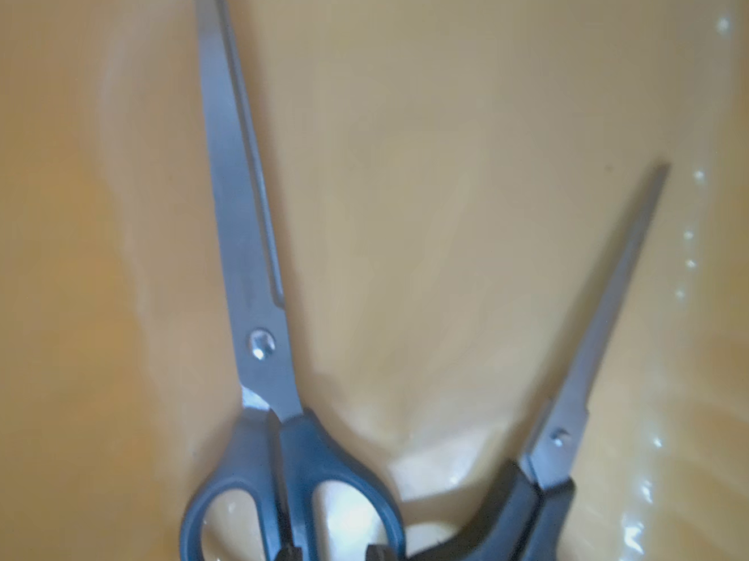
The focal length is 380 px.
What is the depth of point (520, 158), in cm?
9.1
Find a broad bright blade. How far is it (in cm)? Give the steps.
Location: (245, 232)
Opposite edges: (214, 207), (266, 198)
Size in the image = sqrt((266 - 214)**2 + (207 - 198)**2) = 53 px
Real size ~ 1.3 cm
Depth = focal length * real size / size in the image = 380 * 1.3 / 53 = 9.3 cm
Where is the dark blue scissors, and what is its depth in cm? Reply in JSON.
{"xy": [283, 456], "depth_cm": 11.4}
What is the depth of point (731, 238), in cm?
8.7
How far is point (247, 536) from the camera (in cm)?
13.3
